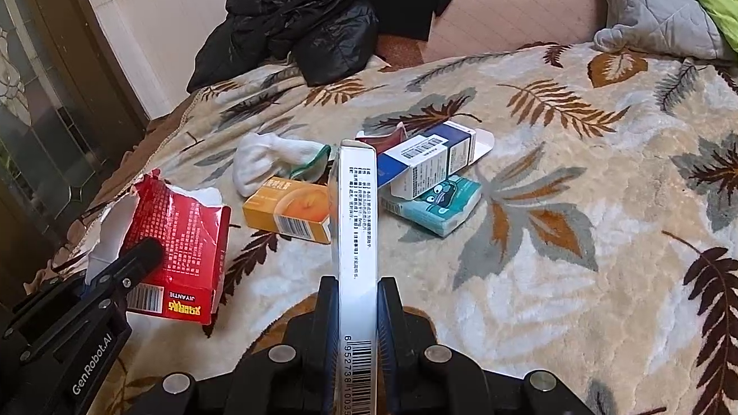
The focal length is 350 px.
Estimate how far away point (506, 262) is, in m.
0.218
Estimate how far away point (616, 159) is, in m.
0.251
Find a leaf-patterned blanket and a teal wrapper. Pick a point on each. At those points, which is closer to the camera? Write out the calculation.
Leaf-patterned blanket: pixel (628, 254), depth ≈ 18.2 cm
Teal wrapper: pixel (442, 208), depth ≈ 25.5 cm
Depths: 18.2 < 25.5
Closer to the camera: leaf-patterned blanket
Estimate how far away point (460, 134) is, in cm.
27.3
